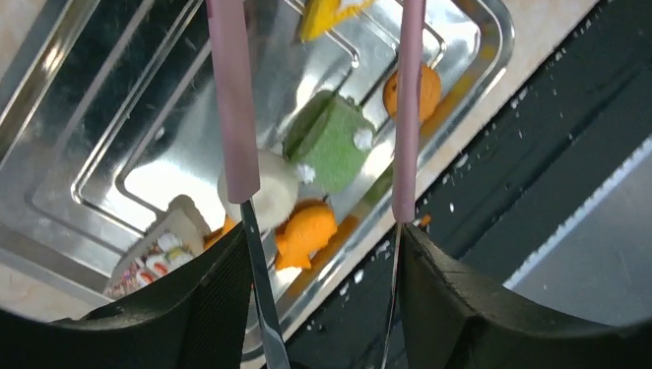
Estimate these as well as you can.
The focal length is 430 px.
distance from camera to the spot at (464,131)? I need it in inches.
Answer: 12.8 inches
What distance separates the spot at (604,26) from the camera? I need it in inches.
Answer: 12.2 inches
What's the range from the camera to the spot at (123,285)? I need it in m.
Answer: 0.293 meters
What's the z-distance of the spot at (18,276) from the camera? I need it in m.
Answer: 0.312 meters
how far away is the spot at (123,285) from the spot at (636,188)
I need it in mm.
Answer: 420 millimeters
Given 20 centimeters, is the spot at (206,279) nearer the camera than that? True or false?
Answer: true
